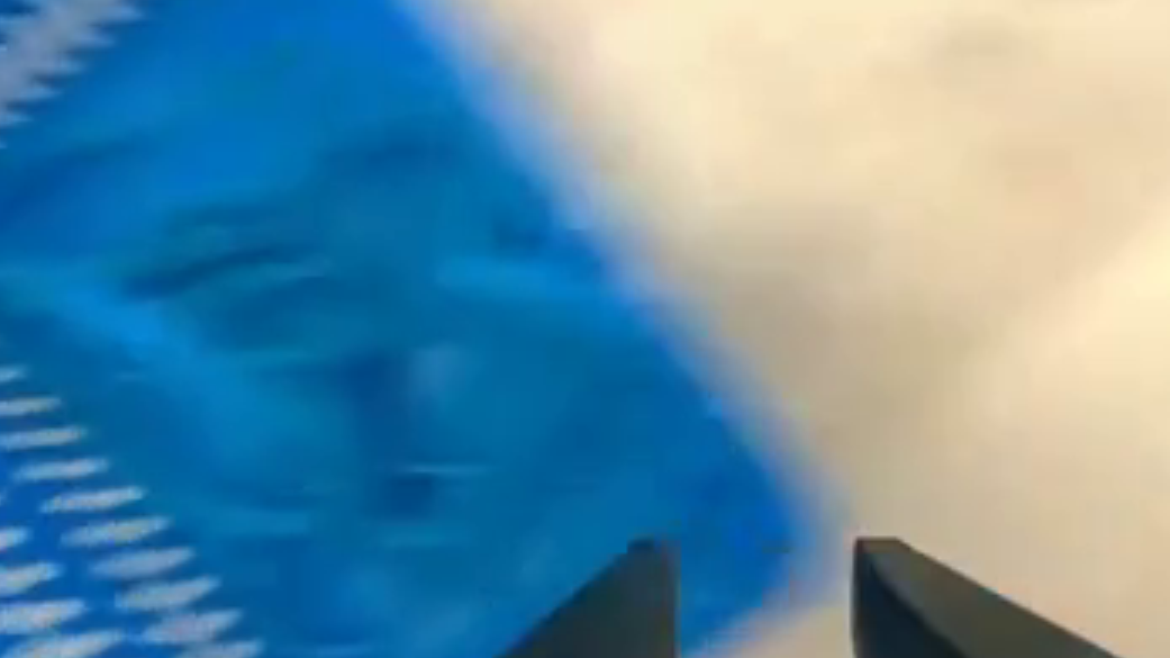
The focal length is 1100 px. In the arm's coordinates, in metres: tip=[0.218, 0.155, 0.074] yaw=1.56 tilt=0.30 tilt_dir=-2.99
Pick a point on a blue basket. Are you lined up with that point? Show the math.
Blue basket: at (82, 305)
Where the gripper would land: (748, 503)
Gap right in the image ≈ -0.121 m
Gap up in the image ≈ 0.035 m
Image right, in the arm's axes = (cos(yaw), sin(yaw)) = (cos(1.56), sin(1.56)) = (0.011, 1.000)
Image up, in the arm's axes = (-sin(yaw), cos(yaw)) = (-1.000, 0.011)
Move = gap right × image right + gap up × image up = -0.121 × (0.011, 1.000) + 0.035 × (-1.000, 0.011) = (-0.036, -0.121) m
Target = tip + move = (0.218, 0.155) + (-0.036, -0.121) = (0.182, 0.034) m
Distance to move = √((-0.036)² + (-0.121)²) = 0.126 m
Lined up (within 0.02 m)? 0.126 ≥ 0.02, so no
